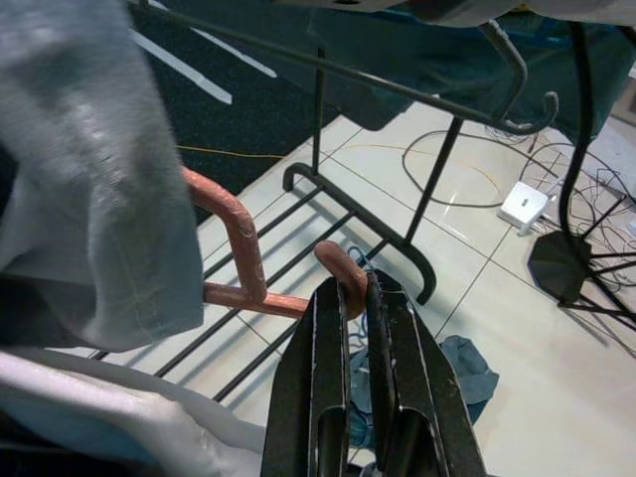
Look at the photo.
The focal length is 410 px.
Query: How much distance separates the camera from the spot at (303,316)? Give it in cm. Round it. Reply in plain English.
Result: About 9 cm.
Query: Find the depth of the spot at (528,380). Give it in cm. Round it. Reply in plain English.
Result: That's 88 cm.
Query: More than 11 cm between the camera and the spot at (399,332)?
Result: No.
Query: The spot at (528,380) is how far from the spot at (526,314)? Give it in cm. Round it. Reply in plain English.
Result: Best guess: 16 cm.
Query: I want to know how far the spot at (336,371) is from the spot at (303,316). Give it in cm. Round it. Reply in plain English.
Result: My estimate is 2 cm.
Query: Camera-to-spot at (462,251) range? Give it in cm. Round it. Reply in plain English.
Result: Somewhere near 104 cm.
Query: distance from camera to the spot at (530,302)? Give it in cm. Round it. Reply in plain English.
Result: 98 cm, roughly.
